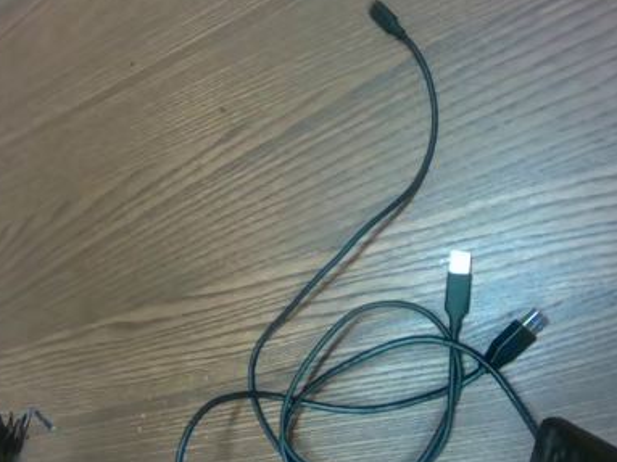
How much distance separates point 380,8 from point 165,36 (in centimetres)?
19.7

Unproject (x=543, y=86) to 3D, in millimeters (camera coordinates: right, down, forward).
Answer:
(149, -92, 343)

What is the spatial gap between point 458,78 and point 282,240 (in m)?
0.165

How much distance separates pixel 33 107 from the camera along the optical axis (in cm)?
51.7

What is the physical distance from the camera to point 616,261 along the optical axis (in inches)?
12.15

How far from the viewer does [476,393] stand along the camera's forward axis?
32.1 centimetres

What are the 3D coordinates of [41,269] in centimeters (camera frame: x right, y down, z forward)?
(-24.9, 3.6, 47.1)

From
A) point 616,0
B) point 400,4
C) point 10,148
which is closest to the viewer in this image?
point 616,0

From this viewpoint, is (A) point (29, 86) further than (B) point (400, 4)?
Yes

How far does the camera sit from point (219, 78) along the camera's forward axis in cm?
43.7

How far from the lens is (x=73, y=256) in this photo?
46.0 centimetres

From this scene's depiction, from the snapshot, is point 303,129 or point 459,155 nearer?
point 459,155

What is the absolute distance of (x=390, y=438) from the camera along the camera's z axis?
333 mm

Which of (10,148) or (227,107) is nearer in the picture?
(227,107)

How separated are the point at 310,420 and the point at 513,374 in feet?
0.441

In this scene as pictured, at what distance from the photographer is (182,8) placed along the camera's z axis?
1.532 feet

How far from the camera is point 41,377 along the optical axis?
0.446 metres

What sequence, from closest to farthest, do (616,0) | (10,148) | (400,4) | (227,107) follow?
(616,0), (400,4), (227,107), (10,148)

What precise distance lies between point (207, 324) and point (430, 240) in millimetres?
178

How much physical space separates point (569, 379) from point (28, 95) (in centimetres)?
53.7

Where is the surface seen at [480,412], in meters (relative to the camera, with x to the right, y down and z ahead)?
(0.104, 0.110, 0.318)

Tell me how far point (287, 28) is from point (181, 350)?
0.881 ft

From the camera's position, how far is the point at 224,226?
40.7 centimetres
